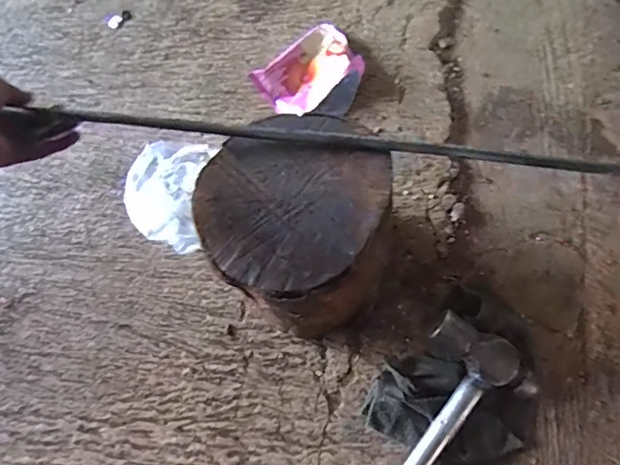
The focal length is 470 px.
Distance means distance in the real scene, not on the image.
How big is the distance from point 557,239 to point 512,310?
4.58 inches

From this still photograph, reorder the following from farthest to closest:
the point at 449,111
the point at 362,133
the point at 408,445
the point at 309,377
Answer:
the point at 449,111
the point at 309,377
the point at 408,445
the point at 362,133

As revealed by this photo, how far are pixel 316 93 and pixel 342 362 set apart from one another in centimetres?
39.3

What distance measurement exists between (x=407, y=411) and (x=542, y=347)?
18.1cm

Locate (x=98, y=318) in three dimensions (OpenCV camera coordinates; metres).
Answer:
(-0.289, 0.120, 0.688)

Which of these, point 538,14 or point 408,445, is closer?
point 408,445

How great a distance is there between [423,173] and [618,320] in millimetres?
311

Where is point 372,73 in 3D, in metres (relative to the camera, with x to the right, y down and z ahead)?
(0.096, -0.243, 0.713)

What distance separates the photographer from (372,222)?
16.95 inches

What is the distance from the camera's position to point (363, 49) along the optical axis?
0.73 metres

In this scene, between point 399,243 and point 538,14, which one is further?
point 538,14

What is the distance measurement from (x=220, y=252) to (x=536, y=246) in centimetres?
40.0

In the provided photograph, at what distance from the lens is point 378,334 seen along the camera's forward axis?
593 millimetres

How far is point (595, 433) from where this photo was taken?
0.50 m

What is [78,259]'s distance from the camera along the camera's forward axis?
0.73m

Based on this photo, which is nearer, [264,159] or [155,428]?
[264,159]

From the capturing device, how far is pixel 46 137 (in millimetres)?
518

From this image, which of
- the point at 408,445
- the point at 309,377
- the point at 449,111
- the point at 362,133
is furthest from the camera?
the point at 449,111

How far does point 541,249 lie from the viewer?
57.9 cm

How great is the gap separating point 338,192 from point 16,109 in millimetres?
335

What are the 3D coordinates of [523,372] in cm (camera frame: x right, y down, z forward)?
(24.2, 15.9, 50.6)

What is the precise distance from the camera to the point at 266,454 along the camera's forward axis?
57.1cm

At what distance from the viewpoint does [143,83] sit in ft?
2.68
